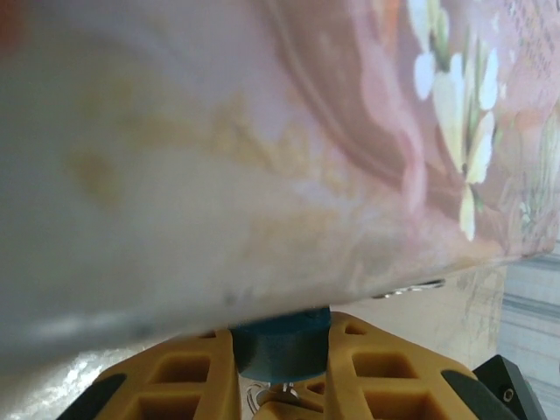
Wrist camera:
From where the camera stands, is the point at column 364, row 330 or the point at column 468, row 356 closer? -> the point at column 364, row 330
What distance is the point at column 495, row 267 from the camera at? -> 43.2 cm
Between the point at column 512, row 398 and the point at column 332, row 360, what's the distance? -> 10.5 cm
Of the point at column 332, row 360 and the point at column 512, row 398, is the latter farther from the camera? Reply YES or NO. -> YES
Where along the depth axis is the point at column 300, row 356, counting from the camera? -> 8.2 cm
